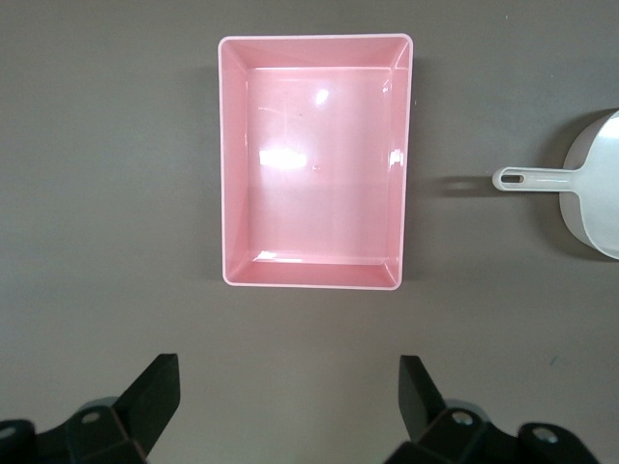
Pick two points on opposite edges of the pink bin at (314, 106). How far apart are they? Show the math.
Physical span ≈ 32.2 cm
Edges: (315, 36), (315, 286)
Span in pixels = 286 - 36 = 250 px
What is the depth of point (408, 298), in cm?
60.1
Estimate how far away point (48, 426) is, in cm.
67.6
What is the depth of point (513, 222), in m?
0.576
